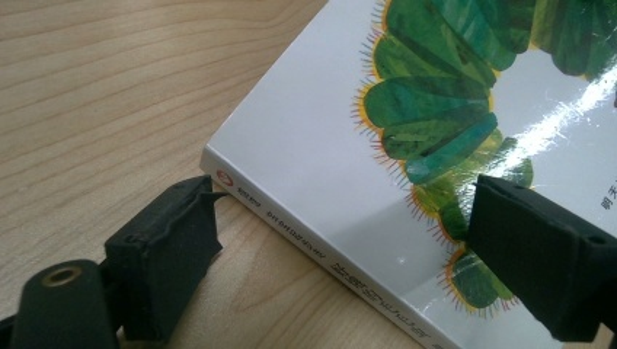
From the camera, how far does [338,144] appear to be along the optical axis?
0.313ft

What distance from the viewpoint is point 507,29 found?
121mm

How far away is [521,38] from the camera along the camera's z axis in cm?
12.3

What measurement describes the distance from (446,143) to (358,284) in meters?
0.05

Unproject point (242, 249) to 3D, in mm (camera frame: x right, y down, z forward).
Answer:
(-22, 25, 104)

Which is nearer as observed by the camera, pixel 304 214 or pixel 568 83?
pixel 304 214

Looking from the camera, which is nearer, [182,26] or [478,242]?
[478,242]

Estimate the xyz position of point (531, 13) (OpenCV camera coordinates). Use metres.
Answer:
(0.089, -0.064, 0.125)

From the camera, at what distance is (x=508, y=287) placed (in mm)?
76

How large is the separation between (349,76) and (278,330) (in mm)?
83

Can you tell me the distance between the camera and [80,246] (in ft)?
0.29

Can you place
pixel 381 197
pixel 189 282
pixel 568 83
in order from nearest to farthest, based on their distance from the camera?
pixel 189 282 < pixel 381 197 < pixel 568 83

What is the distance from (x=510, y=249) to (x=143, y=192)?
0.11 metres

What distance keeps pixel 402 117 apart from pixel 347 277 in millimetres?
55

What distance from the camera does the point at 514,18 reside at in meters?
0.12

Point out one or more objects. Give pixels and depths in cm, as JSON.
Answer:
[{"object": "book cover", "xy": [574, 121], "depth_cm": 11.9}]

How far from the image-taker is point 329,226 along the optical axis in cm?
9.0

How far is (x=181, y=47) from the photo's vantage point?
0.443ft
